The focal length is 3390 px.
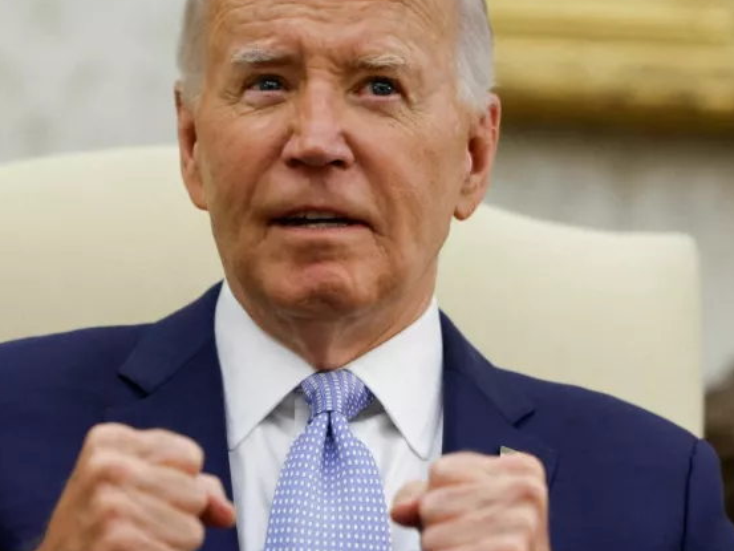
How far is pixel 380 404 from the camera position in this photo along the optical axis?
3.12 m

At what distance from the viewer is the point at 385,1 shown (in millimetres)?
3019

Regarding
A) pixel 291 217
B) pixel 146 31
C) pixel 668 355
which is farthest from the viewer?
pixel 146 31

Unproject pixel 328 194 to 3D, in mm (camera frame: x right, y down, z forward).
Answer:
(-33, -69, 2902)

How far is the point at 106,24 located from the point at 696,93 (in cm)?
93

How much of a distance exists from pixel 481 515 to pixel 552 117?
287 centimetres

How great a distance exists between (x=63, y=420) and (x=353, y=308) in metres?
0.29

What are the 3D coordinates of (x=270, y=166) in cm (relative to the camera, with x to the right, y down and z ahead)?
(-8, -9, 293)

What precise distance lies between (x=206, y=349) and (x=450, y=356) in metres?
0.25

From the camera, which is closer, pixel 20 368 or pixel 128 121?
pixel 20 368

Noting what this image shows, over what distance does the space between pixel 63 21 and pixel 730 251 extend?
112 cm

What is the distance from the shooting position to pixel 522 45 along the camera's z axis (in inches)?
203

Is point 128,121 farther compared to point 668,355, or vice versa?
point 128,121

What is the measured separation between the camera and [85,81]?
5315 mm

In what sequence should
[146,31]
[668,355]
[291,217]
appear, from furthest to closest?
1. [146,31]
2. [668,355]
3. [291,217]

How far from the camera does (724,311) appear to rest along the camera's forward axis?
5372mm

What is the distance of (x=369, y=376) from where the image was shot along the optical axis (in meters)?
3.11

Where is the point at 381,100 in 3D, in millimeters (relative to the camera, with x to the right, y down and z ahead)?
(13, -155, 3006)

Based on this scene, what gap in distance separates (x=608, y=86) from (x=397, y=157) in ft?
7.26

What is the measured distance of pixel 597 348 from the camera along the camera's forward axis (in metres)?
3.59

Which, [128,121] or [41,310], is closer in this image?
[41,310]

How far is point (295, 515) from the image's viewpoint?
2.83 meters

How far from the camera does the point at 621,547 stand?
10.1 feet
